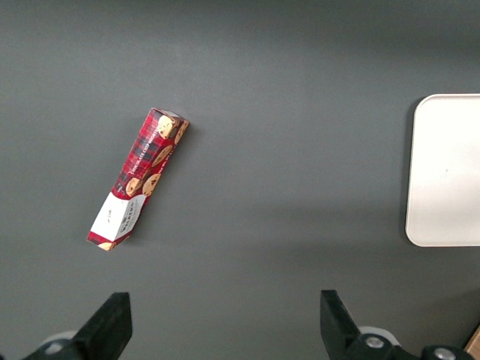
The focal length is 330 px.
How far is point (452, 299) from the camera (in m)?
0.587
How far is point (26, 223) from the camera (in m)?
0.544
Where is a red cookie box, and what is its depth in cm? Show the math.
Pixel: (164, 128)
Opposite edges: (101, 246), (172, 112)
Size in the image = √((172 - 101)² + (246 - 112)²) = 152 px
Real size ≈ 22.5 cm
Distance = focal length · real size / size in the image = 330 · 22.5 / 152 = 48.8 cm
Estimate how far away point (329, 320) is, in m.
0.124
